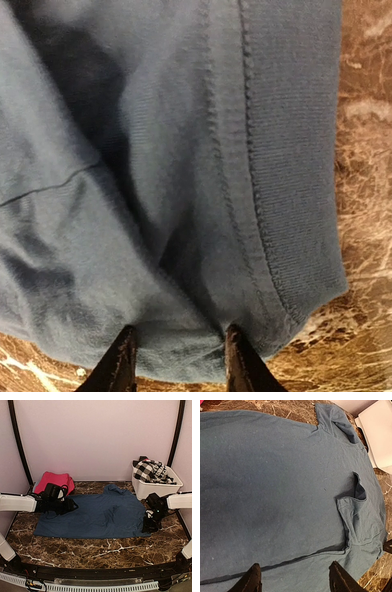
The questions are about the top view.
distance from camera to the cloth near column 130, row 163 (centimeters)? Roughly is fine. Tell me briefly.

7 cm or so.

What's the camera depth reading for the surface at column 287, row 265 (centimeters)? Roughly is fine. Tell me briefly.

Maybe 7 cm.

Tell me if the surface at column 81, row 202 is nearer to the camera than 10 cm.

Yes.

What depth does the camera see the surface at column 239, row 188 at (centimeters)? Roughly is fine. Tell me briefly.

Roughly 6 cm.

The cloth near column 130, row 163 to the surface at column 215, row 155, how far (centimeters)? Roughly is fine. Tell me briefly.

Around 2 cm, point to point.

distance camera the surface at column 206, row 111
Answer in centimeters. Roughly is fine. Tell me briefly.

Looks like 6 cm.

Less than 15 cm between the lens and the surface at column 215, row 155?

Yes.

